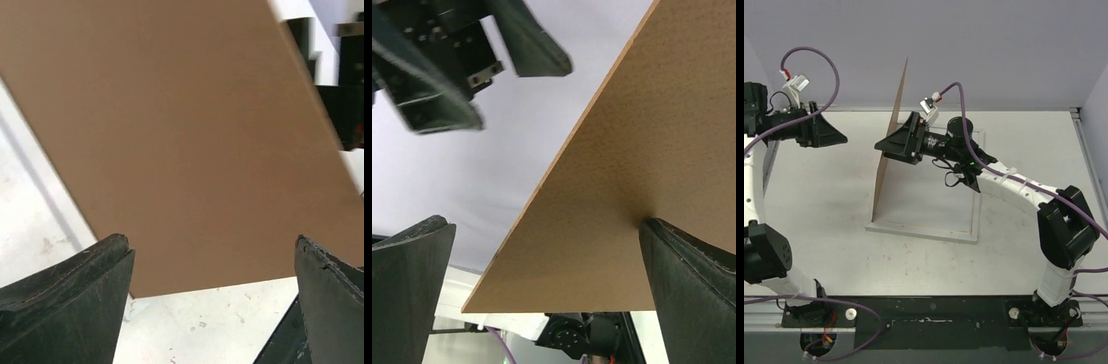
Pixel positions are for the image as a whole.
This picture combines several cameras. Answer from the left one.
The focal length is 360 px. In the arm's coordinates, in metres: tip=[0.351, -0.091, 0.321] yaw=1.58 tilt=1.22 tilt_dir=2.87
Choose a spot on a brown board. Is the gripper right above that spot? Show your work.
Brown board: pixel (189, 140)
Going straight down, the gripper lands at: (50, 269)
Error right in the picture ≈ 0.044 m
Error up in the picture ≈ 0.091 m
Picture right, in the arm's axes = (cos(yaw), sin(yaw)) = (cos(1.58), sin(1.58)) = (-0.009, 1.000)
Picture up, in the arm's axes = (-sin(yaw), cos(yaw)) = (-1.000, -0.009)
Move = error right * picture right + error up * picture up = 0.044 * (-0.009, 1.000) + 0.091 * (-1.000, -0.009) = (-0.091, 0.043) m
Goal = tip + move = (0.351, -0.091) + (-0.091, 0.043) = (0.260, -0.048) m
Distance to move = sqrt((-0.091)^2 + 0.043^2) = 0.101 m
Lined up (within 0.02 m)? 0.101 >= 0.02, so no
